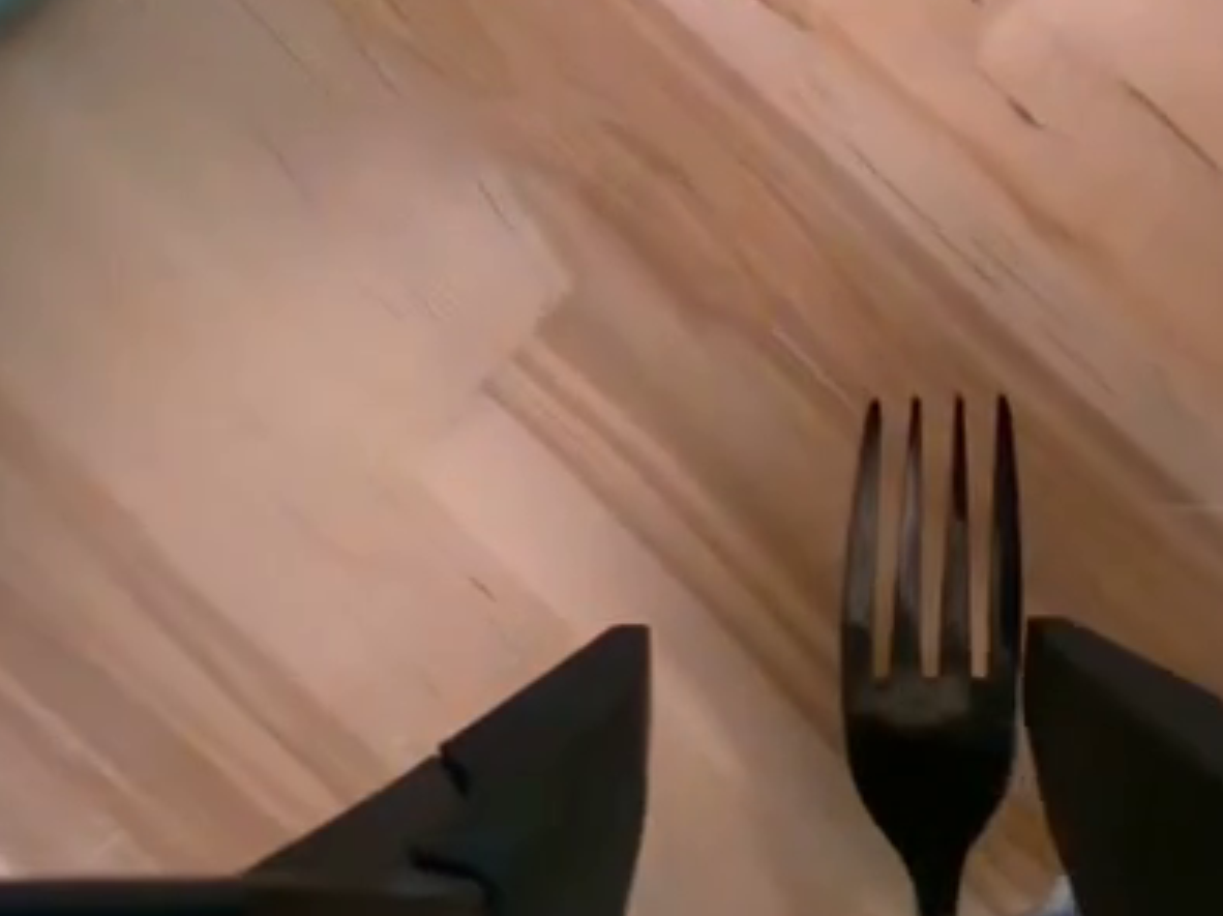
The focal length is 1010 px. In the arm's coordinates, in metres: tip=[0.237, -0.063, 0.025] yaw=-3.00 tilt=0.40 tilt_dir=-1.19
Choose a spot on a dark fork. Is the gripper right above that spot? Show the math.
Dark fork: at (929, 721)
Spot straight below the gripper: (842, 635)
Gap right in the image: about 0.011 m
Gap up in the image: about -0.010 m
Image right, in the arm's axes = (cos(yaw), sin(yaw)) = (cos(-3.00), sin(-3.00)) = (-0.990, -0.141)
Image up, in the arm's axes = (-sin(yaw), cos(yaw)) = (0.141, -0.990)
Move = gap right * image right + gap up * image up = 0.011 * (-0.990, -0.141) + (-0.010) * (0.141, -0.990) = (-0.012, 0.008) m
Goal = tip + move = (0.237, -0.063) + (-0.012, 0.008) = (0.225, -0.055) m
Distance to move = sqrt((-0.012)^2 + 0.008^2) = 0.014 m
Lined up (within 0.02 m)? 0.014 < 0.02, so yes
